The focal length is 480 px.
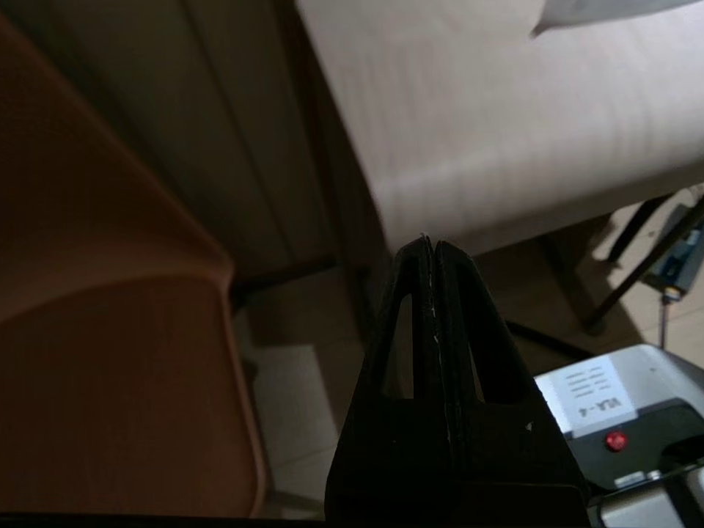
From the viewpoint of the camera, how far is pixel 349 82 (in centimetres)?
31.8

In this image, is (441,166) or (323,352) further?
(323,352)

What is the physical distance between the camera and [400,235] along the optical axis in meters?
0.279

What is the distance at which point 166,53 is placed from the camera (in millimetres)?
582

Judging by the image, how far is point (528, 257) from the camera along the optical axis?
3.540 ft

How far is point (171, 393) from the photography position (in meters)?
0.539

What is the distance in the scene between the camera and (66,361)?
0.572 m

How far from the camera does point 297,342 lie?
42.12 inches

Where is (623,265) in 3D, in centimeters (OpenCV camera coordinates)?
(62.4, 0.2, 104.4)

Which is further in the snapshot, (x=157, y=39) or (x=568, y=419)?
(x=568, y=419)

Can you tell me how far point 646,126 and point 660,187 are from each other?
0.050 m

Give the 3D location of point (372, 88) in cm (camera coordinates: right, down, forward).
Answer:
(1.4, -11.5, 31.4)

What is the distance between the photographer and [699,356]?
95.6 cm

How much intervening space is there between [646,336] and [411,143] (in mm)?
942

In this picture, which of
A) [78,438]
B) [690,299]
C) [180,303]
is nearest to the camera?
[78,438]

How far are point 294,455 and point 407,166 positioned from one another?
0.842 m

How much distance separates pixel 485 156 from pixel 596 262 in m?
0.907
